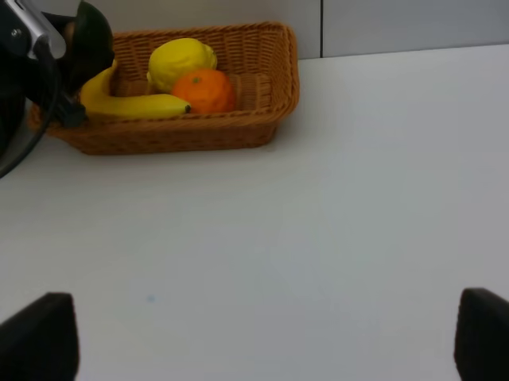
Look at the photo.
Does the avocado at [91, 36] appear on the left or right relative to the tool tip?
left
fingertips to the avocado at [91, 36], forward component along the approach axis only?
Estimated 14.6 in.
